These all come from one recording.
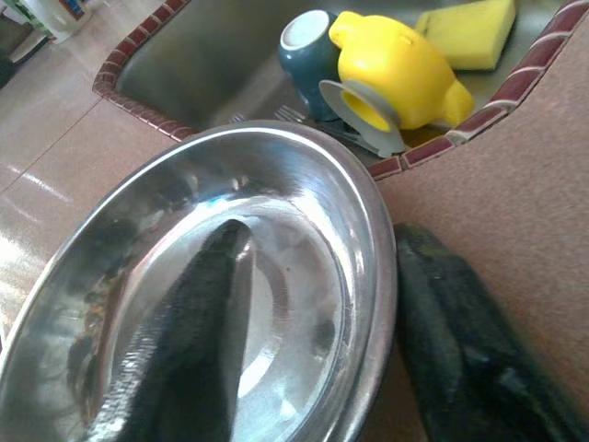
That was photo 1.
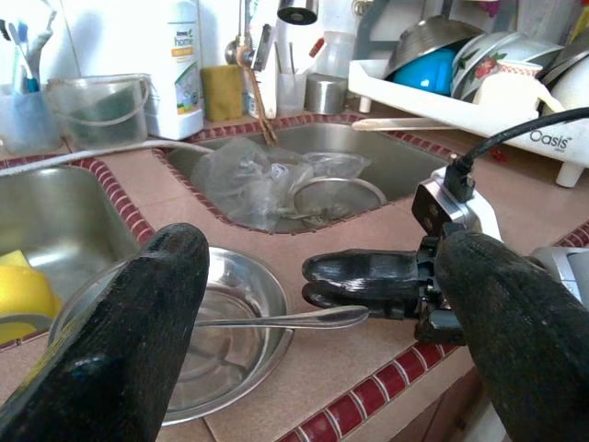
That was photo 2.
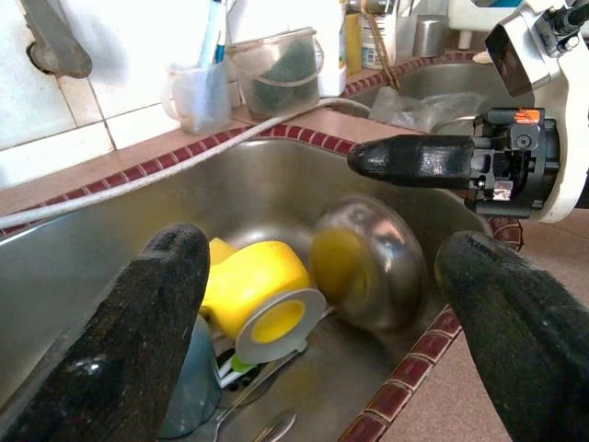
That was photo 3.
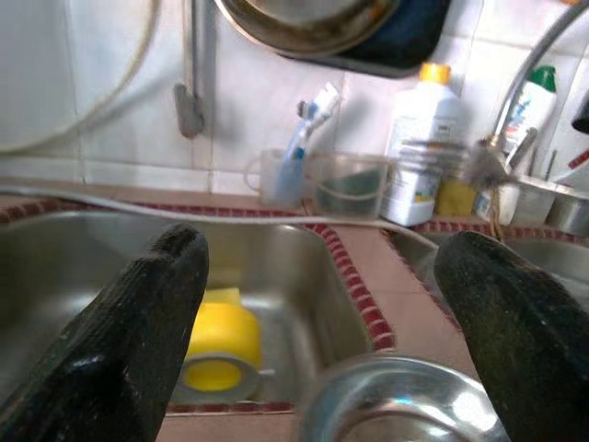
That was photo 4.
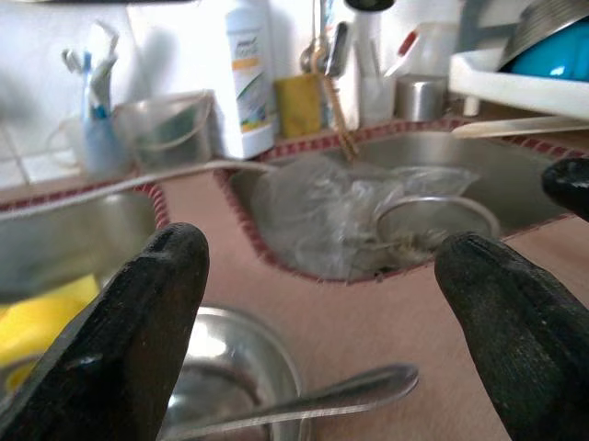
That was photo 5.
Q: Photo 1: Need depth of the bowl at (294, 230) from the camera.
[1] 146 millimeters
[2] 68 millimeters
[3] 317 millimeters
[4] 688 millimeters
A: [1]
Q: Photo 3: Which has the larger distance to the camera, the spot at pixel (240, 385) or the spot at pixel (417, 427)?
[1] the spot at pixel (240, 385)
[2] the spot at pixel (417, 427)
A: [1]
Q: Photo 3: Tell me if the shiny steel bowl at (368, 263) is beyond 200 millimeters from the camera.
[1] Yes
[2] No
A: [1]
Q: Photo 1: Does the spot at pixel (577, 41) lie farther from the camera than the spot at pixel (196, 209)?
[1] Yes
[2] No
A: [2]
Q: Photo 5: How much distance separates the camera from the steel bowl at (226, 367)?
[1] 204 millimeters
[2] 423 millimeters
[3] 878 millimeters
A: [1]
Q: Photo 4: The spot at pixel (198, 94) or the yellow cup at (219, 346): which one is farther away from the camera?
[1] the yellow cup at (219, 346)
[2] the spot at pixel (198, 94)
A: [2]
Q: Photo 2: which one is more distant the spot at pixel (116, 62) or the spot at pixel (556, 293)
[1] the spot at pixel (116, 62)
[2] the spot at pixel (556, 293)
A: [1]
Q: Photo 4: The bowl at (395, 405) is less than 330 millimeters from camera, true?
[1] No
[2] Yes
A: [2]
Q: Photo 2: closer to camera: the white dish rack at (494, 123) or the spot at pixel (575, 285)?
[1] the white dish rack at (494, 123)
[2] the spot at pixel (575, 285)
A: [2]
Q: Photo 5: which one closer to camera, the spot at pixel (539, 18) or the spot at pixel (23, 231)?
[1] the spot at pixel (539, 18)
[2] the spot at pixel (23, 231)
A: [2]
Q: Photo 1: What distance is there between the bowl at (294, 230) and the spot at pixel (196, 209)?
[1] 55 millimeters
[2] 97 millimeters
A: [1]
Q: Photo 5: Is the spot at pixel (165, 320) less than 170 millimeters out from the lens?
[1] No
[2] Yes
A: [2]
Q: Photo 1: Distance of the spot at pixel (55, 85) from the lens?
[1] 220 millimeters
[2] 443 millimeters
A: [2]
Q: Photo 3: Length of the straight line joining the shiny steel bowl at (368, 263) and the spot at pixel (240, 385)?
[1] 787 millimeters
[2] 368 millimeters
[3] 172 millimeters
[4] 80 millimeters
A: [3]
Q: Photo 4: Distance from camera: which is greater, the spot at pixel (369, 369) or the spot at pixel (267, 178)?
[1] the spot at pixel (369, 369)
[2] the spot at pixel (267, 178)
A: [2]
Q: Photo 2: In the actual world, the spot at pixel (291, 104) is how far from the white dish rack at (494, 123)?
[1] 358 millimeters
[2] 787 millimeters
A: [1]
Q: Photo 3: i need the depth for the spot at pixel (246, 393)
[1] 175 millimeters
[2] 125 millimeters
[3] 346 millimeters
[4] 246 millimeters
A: [3]
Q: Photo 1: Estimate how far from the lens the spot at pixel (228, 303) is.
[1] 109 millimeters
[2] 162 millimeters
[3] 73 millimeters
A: [3]
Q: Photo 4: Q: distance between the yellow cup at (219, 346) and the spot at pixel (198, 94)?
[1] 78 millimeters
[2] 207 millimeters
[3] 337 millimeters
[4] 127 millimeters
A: [3]
